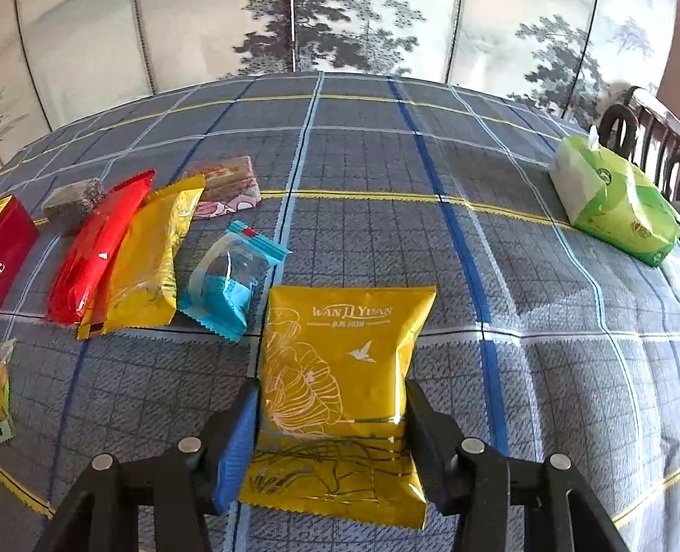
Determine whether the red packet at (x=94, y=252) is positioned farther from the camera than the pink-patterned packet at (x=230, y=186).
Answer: No
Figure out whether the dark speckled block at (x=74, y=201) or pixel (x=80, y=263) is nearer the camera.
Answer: Pixel (x=80, y=263)
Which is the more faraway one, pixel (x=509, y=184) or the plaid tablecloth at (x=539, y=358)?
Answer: Pixel (x=509, y=184)
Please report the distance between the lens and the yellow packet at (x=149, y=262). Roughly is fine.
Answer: 0.14 m
